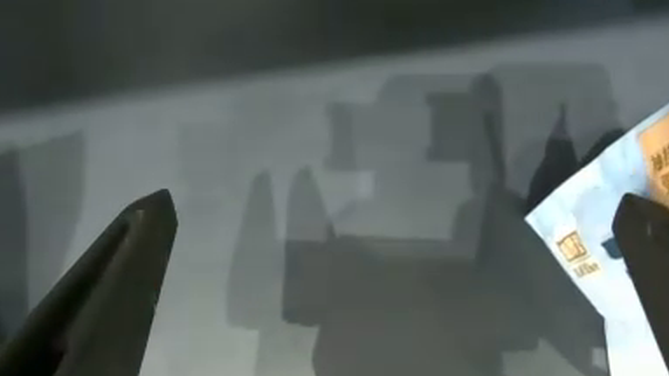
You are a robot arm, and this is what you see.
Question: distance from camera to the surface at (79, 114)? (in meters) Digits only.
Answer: 0.253

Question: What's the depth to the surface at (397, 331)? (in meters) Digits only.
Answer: 0.201

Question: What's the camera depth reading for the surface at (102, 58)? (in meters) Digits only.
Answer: 0.259

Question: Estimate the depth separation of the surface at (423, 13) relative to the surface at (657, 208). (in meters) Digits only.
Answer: 0.120

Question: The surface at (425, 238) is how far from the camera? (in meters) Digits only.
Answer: 0.208

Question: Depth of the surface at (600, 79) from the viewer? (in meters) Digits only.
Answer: 0.211

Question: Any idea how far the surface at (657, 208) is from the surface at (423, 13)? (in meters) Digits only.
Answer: 0.143

